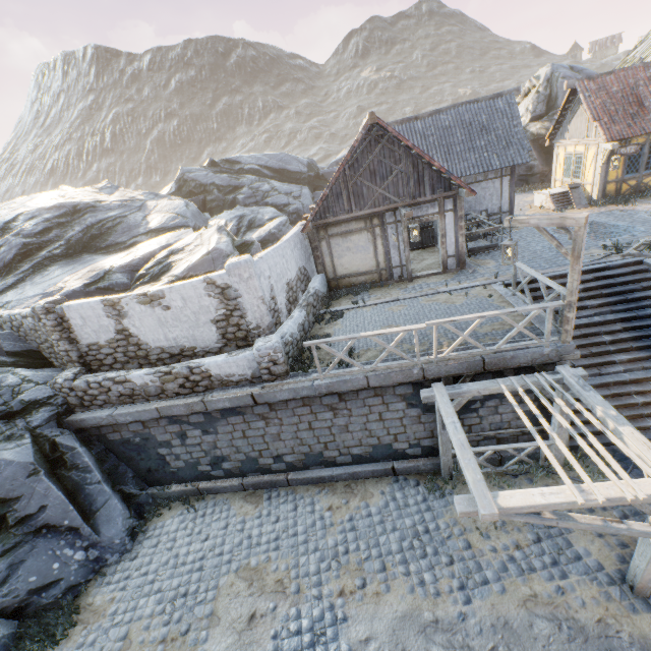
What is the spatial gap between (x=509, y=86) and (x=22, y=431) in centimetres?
9757

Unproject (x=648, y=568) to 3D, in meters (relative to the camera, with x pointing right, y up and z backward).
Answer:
(5.61, -4.21, -5.65)

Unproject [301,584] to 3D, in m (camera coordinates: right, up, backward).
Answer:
(-0.55, -5.93, -7.45)

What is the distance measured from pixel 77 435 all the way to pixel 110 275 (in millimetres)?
7414

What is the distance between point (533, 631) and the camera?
19.6ft

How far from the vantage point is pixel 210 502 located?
994 centimetres

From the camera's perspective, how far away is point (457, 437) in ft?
20.7

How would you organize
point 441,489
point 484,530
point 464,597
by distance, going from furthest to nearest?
point 441,489 → point 484,530 → point 464,597

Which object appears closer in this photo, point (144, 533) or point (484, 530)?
point (484, 530)

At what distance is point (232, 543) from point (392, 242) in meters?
11.2

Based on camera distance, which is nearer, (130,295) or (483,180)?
(130,295)

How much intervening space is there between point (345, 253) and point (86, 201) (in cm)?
1742

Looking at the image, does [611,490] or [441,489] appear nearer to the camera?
[611,490]

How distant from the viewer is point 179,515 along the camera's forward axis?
9789mm

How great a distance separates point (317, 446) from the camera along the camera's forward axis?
9.45 meters

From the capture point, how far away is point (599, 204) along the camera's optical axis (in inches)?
648

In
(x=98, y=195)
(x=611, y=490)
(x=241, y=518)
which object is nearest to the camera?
(x=611, y=490)

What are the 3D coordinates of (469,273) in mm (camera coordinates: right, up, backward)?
(5628, 2048, -12727)

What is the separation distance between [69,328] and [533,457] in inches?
538

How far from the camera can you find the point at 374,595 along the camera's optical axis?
6.96 meters

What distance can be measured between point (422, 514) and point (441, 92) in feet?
308

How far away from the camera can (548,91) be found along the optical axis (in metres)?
22.3

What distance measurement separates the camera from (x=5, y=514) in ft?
26.6
